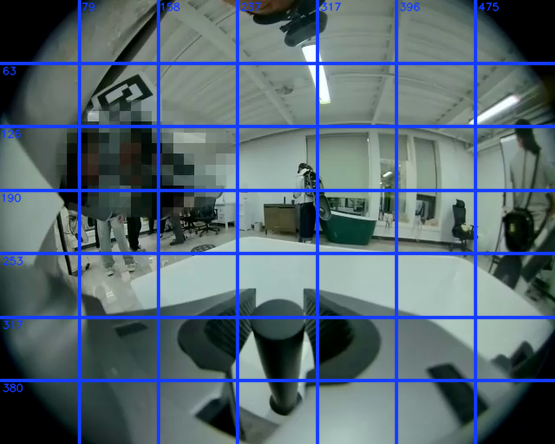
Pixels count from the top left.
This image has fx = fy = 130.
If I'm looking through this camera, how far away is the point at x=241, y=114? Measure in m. 2.40 m
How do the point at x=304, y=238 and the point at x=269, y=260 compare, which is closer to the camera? The point at x=269, y=260
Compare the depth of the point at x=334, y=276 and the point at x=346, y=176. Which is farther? The point at x=346, y=176
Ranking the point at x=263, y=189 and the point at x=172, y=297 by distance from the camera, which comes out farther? The point at x=263, y=189
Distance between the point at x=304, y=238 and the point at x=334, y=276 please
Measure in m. 1.70 m
